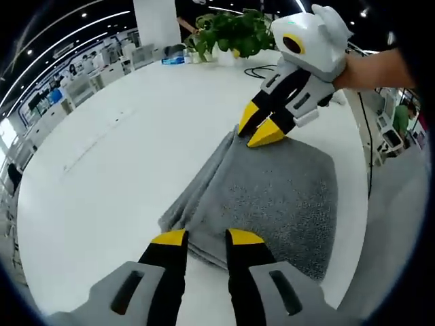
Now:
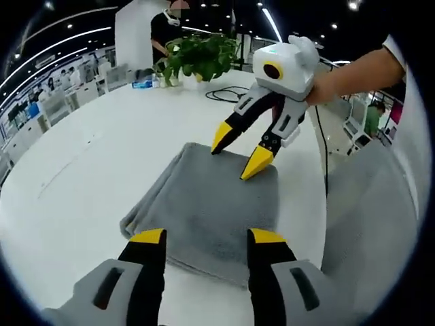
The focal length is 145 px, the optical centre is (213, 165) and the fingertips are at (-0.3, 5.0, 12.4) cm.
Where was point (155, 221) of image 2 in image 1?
[207, 216]
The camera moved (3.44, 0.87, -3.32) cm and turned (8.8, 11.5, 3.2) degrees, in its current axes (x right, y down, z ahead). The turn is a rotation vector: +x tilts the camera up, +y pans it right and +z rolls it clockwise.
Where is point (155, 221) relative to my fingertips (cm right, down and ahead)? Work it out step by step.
Match in image 1: (207, 216)
Lens distortion: too large to triangulate
Depth by eye: about 15.1 cm
Right of the camera: about -6.8 cm
Down from the camera: about 6.5 cm
Offset = (right, down, depth) - fingertips = (-6.8, 6.5, 15.1) - (-0.3, 5.0, 12.4) = (-6.5, 1.5, 2.7) cm
Between the fingers? no
